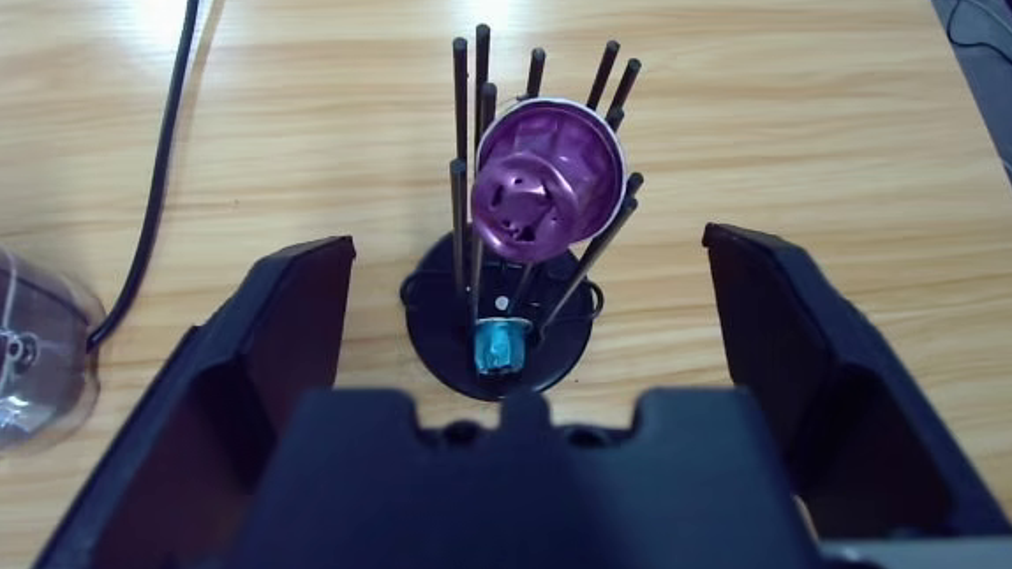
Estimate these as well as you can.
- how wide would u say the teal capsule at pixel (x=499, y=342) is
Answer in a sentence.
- In reality, the teal capsule at pixel (x=499, y=342) is 0.024 metres wide.
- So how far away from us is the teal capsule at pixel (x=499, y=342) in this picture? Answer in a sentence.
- In camera coordinates, the teal capsule at pixel (x=499, y=342) has a depth of 0.236 metres.
